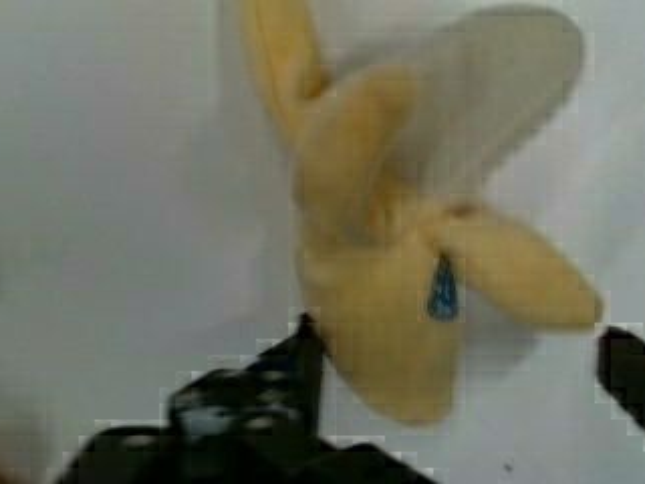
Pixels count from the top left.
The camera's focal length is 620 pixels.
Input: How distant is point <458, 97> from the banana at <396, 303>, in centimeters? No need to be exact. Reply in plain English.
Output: Taking depth into account, the banana at <396, 303> and point <458, 97> are 6 centimeters apart.
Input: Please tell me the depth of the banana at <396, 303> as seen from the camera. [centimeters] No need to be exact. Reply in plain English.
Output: From the lens, the banana at <396, 303> is about 17 centimeters away.
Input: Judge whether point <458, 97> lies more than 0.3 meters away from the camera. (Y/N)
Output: N
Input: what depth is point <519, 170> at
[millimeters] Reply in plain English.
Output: The camera sees point <519, 170> at a depth of 174 millimeters.
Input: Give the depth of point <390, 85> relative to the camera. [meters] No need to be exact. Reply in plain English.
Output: From the viewpoint of this photo, point <390, 85> is 0.16 meters away.
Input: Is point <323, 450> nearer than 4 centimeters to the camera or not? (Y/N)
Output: N
